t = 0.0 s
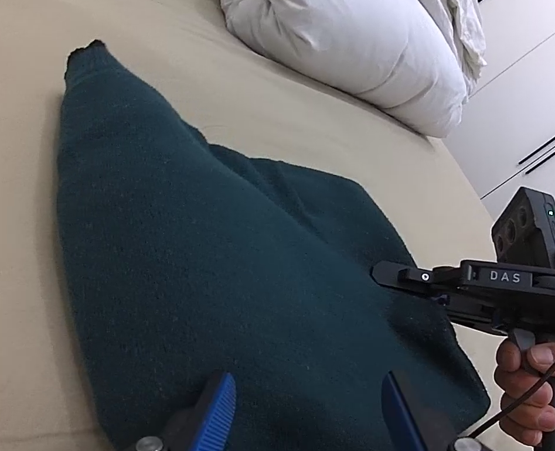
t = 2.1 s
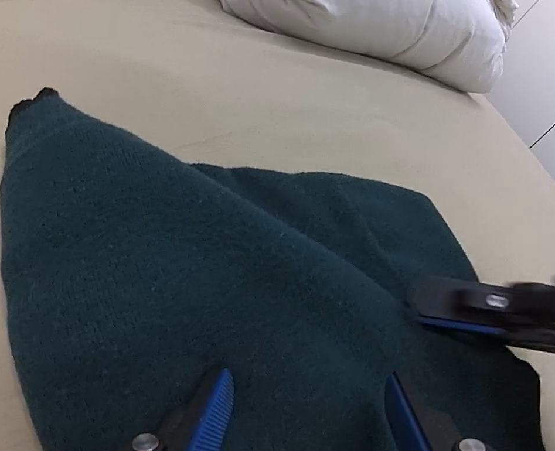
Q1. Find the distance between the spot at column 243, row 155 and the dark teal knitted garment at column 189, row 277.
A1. 12.2 cm

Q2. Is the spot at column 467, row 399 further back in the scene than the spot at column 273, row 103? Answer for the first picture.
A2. no

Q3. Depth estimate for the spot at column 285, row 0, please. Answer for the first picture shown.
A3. 43.8 cm

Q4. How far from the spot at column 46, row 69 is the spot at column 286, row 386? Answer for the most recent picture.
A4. 26.2 cm

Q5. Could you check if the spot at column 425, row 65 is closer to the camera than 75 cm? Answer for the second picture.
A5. yes

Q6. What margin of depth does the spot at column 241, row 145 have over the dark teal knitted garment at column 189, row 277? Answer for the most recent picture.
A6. 10.9 cm

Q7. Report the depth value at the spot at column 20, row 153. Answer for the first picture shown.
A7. 16.7 cm

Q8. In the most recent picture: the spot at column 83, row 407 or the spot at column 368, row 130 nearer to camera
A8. the spot at column 83, row 407

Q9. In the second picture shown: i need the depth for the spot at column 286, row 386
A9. 11.2 cm

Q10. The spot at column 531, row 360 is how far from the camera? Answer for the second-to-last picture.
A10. 15.7 cm

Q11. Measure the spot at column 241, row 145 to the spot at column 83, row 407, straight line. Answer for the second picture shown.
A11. 18.2 cm

